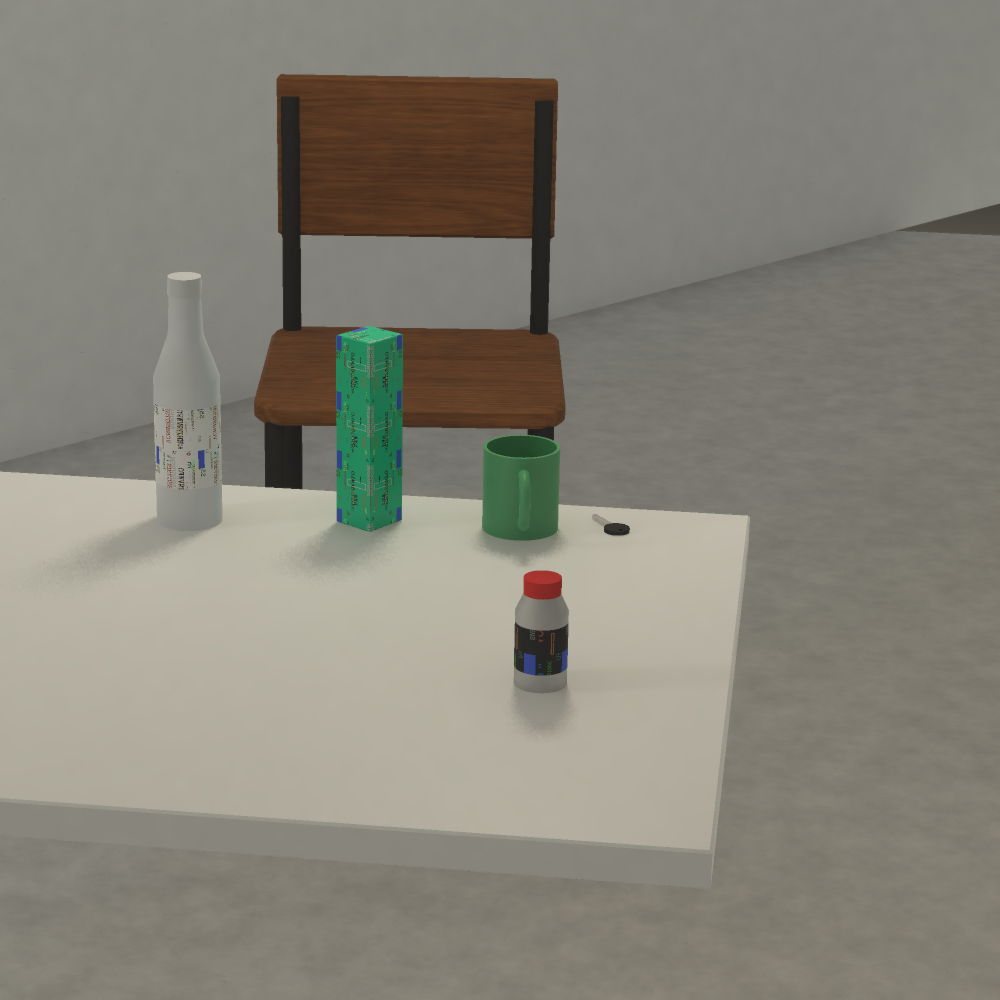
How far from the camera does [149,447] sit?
16.221ft

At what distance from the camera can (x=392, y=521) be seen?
7.926 ft

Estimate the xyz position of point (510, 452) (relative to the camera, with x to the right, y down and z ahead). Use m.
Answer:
(0.010, -0.044, 2.422)

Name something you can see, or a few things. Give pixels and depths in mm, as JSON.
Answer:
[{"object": "bottle", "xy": [187, 416], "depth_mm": 2353}, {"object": "mug", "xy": [520, 487], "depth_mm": 2334}]

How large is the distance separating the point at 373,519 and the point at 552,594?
393mm

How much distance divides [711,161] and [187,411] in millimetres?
3903

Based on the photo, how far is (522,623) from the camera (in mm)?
2044

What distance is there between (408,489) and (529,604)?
2.712 m

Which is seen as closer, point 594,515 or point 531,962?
point 594,515

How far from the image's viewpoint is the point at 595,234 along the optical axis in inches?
231.57

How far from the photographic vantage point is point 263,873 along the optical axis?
10.939ft

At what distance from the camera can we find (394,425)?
7.830 feet

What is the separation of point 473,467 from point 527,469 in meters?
2.509

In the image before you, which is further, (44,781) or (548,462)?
(548,462)

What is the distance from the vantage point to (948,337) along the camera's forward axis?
18.913 ft

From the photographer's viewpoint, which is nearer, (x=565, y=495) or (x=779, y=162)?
(x=565, y=495)

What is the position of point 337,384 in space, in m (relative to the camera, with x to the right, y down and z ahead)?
(-0.147, -0.104, 2.374)

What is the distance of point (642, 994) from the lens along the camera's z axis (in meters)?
3.066
